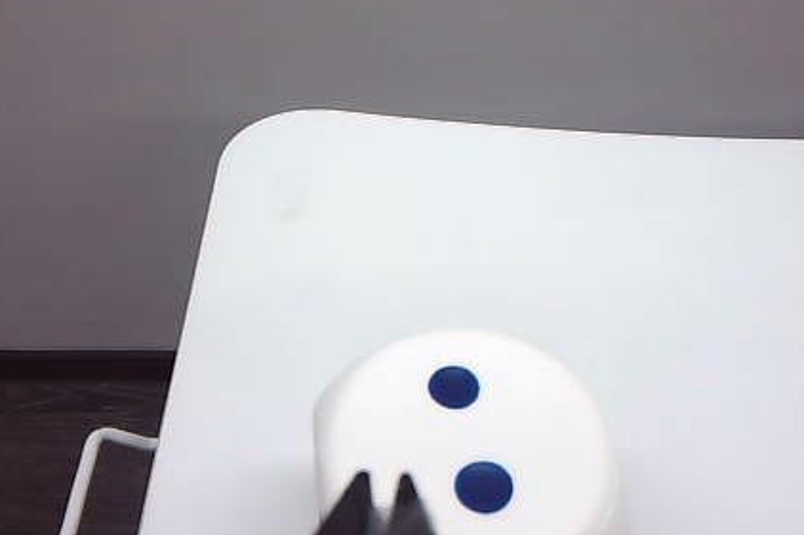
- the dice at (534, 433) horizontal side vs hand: Right
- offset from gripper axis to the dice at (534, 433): Right by 0.027 metres; down by 0.098 metres
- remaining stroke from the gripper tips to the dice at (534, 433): 0.104 metres
